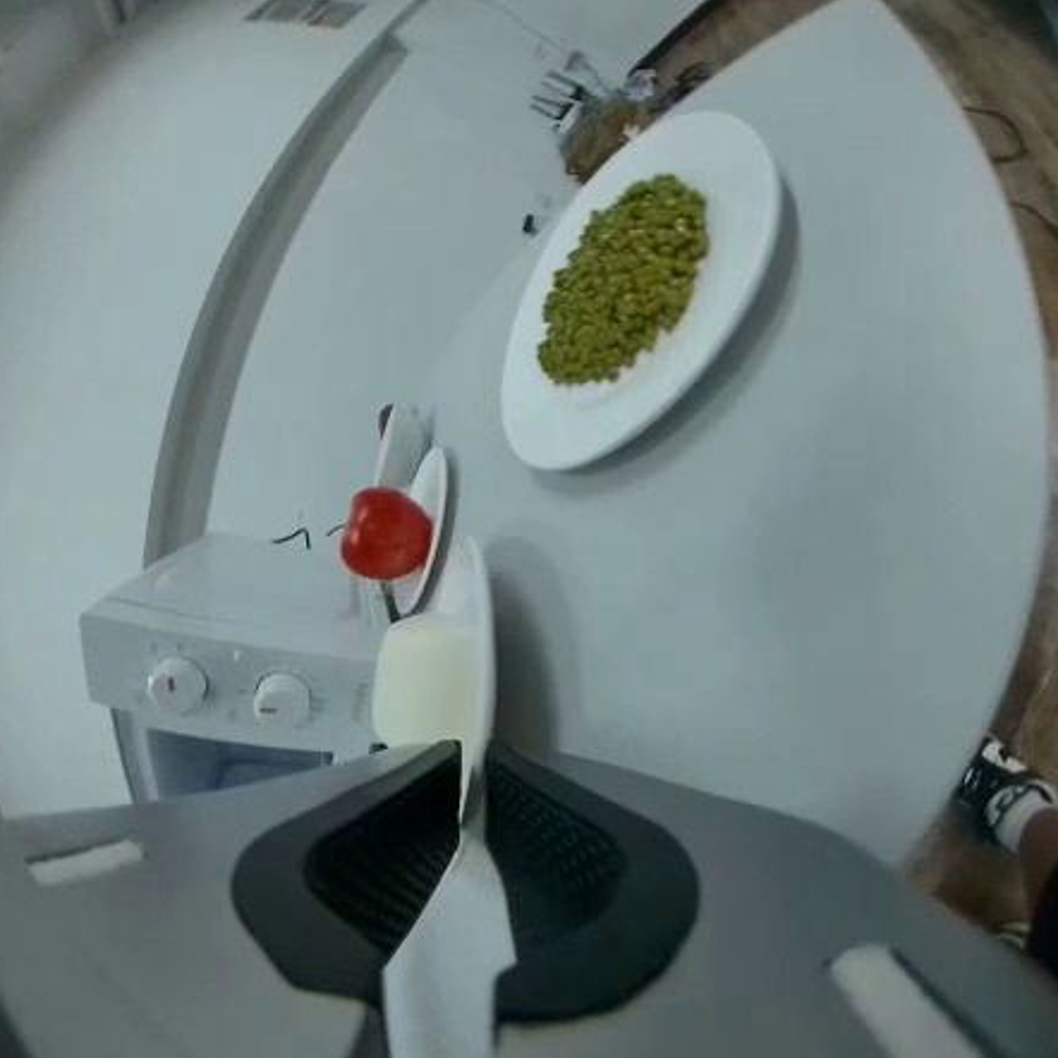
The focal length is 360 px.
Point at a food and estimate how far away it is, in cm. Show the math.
Location: (384, 542)
Edge pixels: (377, 578), (398, 492)
Size in pixels = √((398 - 377)² + (578 - 492)²) = 89 px
Physical size ≈ 7.3 cm
Depth = focal length · physical size / size in pixels = 360 · 7.3 / 89 = 29.5 cm
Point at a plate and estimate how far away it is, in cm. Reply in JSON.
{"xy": [427, 491], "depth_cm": 33.1}
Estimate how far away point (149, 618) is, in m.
0.203
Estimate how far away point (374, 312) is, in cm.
115.8
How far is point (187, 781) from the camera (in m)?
0.395
